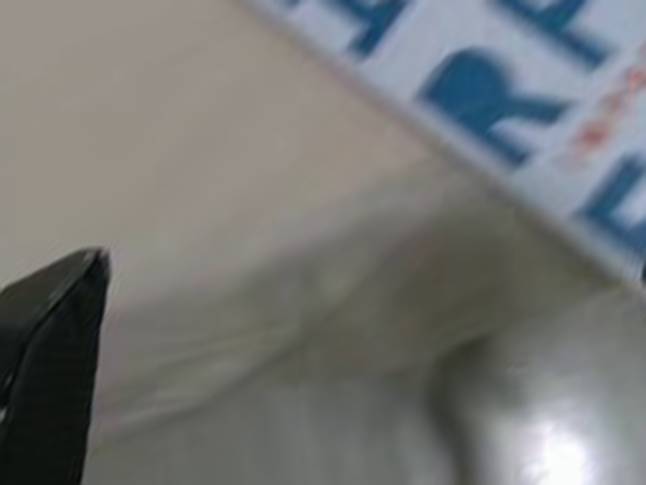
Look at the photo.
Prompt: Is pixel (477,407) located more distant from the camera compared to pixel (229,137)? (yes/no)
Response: yes

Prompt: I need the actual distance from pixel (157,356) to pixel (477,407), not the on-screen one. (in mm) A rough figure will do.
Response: 420 millimeters

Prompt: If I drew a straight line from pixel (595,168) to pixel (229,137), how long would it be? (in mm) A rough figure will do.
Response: 116 millimeters

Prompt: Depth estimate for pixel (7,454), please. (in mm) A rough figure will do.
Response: 77 millimeters

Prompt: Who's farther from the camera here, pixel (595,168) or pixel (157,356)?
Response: pixel (157,356)

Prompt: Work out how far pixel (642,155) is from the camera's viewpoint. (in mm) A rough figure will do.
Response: 256 millimeters

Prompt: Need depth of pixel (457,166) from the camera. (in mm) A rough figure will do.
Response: 281 millimeters

